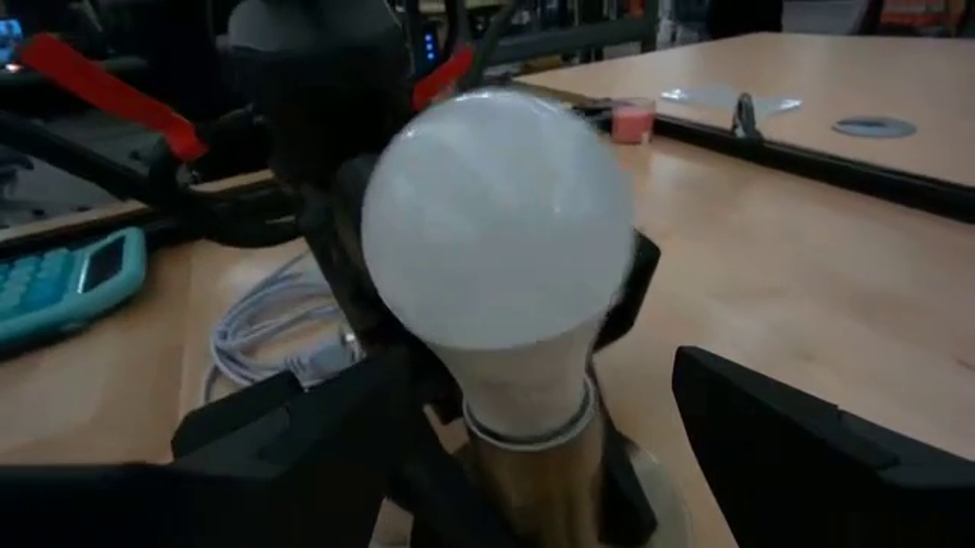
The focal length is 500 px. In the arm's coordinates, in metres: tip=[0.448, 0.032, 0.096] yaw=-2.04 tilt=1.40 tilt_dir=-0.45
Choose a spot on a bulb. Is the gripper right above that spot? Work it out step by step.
Bulb: pixel (498, 206)
Where the gripper would land: (539, 376)
Error right in the picture: about -0.004 m
Error up in the picture: about -0.004 m
Picture right, in the arm's axes = (cos(yaw), sin(yaw)) = (cos(-2.04), sin(-2.04)) = (-0.452, -0.892)
Picture up, in the arm's axes = (-sin(yaw), cos(yaw)) = (0.892, -0.452)
Move = error right * picture right + error up * picture up = -0.004 * (-0.452, -0.892) + (-0.004) * (0.892, -0.452) = (-0.002, 0.005) m
Target = tip + move = (0.448, 0.032) + (-0.002, 0.005) = (0.446, 0.037) m
Length of the move = sqrt((-0.002)^2 + 0.005^2) = 0.005 m
Lined up (within 0.02 m)? 0.005 < 0.02, so yes
